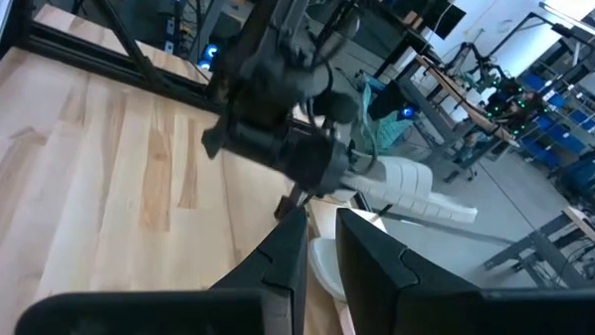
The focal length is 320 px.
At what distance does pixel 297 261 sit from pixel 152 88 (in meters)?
0.696

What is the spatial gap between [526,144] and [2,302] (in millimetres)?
6397

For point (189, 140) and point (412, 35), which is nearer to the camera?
point (189, 140)

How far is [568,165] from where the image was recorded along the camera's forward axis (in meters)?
5.062

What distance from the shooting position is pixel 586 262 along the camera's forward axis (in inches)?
100.78

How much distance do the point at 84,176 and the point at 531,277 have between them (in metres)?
3.432

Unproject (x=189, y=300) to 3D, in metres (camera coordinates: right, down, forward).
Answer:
(-0.011, 0.014, 0.034)

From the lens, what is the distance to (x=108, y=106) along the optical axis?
0.576 m

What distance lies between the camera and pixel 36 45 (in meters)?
0.559

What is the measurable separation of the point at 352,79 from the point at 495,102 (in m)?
1.918

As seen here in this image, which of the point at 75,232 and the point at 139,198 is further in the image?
the point at 139,198

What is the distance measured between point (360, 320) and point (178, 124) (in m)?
0.630

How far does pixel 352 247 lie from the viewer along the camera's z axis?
0.087 m

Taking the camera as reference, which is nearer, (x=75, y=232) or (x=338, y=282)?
(x=75, y=232)

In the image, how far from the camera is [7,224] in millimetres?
367

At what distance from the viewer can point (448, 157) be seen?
373.1cm

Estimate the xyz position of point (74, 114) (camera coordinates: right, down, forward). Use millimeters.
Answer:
(-362, -85, 522)

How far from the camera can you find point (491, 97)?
11.448 feet

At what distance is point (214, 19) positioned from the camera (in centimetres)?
164.4

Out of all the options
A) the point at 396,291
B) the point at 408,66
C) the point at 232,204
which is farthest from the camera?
the point at 408,66

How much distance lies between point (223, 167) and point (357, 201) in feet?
1.154

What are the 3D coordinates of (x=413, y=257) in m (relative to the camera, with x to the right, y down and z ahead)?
(0.026, 0.020, 0.071)

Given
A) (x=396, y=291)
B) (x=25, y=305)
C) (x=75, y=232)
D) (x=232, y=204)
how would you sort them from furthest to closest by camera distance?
(x=232, y=204) > (x=75, y=232) > (x=25, y=305) > (x=396, y=291)
